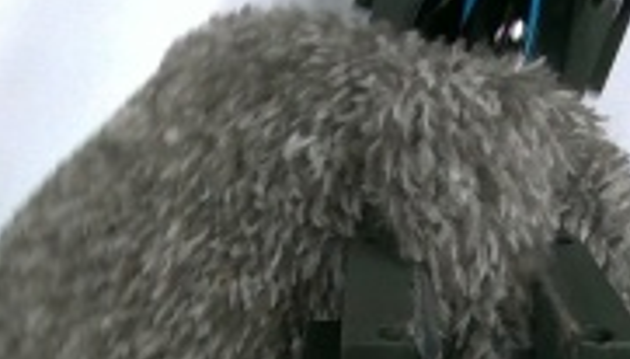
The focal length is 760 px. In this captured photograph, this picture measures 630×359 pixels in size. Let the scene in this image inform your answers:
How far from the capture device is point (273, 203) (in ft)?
0.354

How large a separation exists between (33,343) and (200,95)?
5.0 centimetres

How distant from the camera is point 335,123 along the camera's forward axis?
0.108 meters

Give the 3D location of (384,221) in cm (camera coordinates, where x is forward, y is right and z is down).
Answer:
(9.7, 0.9, 0.5)

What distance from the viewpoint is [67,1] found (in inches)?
8.84

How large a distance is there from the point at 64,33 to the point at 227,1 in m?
0.047

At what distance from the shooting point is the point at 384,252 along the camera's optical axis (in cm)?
9.6

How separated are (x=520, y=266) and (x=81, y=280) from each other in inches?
2.94

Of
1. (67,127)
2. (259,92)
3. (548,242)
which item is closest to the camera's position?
(548,242)

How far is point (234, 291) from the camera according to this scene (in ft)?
0.352

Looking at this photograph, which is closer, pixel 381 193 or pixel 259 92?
pixel 381 193

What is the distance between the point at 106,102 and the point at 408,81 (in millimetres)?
122

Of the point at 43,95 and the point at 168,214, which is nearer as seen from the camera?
the point at 168,214

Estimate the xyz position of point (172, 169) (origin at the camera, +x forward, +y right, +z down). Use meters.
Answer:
(0.126, -0.023, -0.001)

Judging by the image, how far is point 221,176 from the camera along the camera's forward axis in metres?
0.117

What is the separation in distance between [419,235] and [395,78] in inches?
1.04

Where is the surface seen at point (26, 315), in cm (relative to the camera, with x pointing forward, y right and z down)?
(13.3, -4.9, 2.3)

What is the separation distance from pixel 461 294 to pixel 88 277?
0.067 metres

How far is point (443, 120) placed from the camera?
0.101 m

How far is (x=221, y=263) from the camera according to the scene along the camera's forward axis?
0.111 metres

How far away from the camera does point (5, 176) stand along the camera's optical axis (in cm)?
19.5

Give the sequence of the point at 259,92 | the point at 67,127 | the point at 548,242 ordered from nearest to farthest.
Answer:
1. the point at 548,242
2. the point at 259,92
3. the point at 67,127
